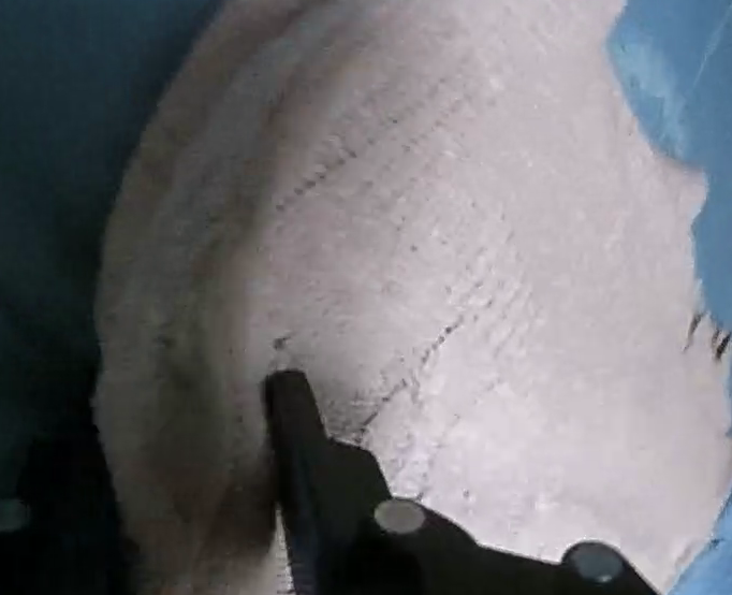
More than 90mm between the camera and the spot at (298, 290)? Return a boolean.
True
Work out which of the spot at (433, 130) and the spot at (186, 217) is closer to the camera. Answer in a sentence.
Comparing how far the spot at (433, 130) and the spot at (186, 217) are from the camera, the nearer is the spot at (186, 217).
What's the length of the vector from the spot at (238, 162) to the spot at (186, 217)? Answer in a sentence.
The distance of the spot at (238, 162) from the spot at (186, 217) is about 13mm.
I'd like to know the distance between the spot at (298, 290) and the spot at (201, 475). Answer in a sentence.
The estimated distance from the spot at (201, 475) to the spot at (298, 290) is 38mm.
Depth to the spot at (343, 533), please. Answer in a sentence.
The spot at (343, 533) is at a depth of 88mm.
